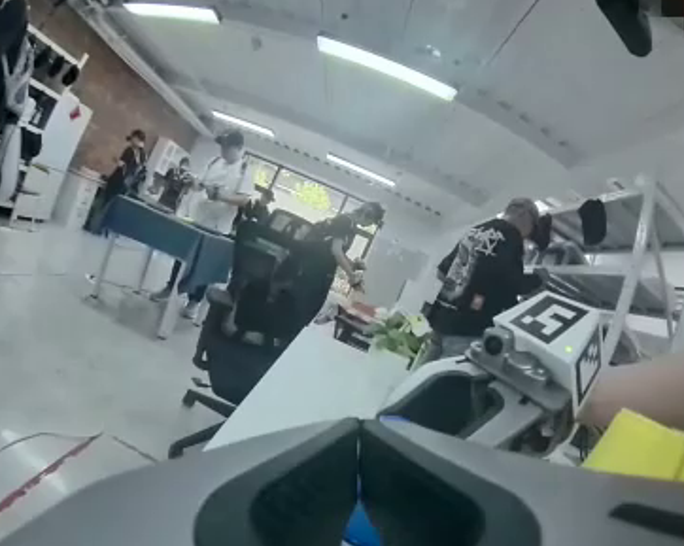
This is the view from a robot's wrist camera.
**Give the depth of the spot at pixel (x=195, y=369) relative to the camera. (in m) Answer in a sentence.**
I'd say 1.70 m.

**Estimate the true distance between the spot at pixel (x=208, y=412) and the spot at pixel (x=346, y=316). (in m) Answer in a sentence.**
I get 1.30 m.

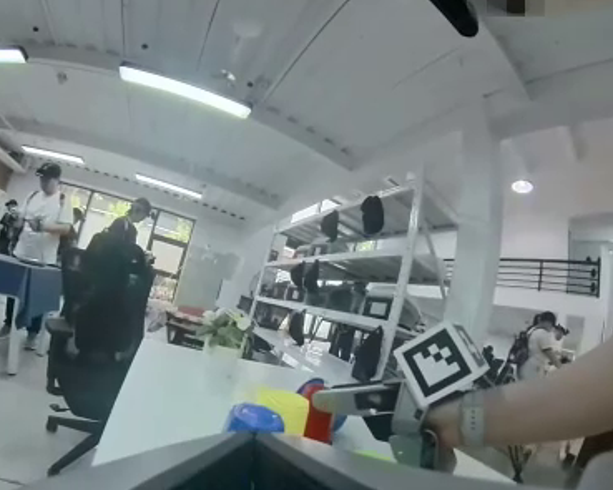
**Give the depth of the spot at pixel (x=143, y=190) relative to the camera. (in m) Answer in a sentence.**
I'd say 4.53 m.

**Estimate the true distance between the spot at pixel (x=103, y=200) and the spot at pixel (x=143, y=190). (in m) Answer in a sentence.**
I get 0.83 m.

